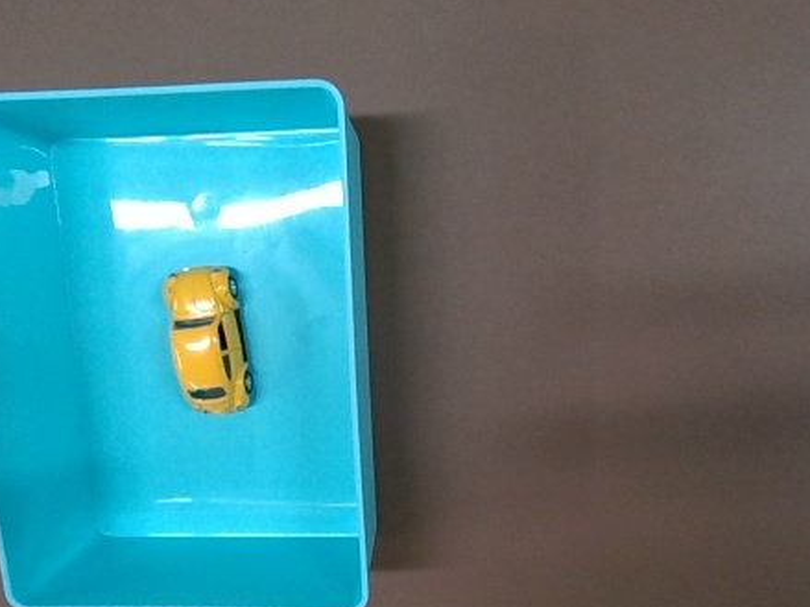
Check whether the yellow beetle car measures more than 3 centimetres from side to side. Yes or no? Yes
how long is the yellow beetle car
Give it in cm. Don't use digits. Ten centimetres
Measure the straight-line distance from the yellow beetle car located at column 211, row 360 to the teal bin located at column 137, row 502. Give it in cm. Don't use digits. Fifteen centimetres
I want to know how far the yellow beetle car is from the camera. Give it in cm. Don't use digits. Forty-nine centimetres
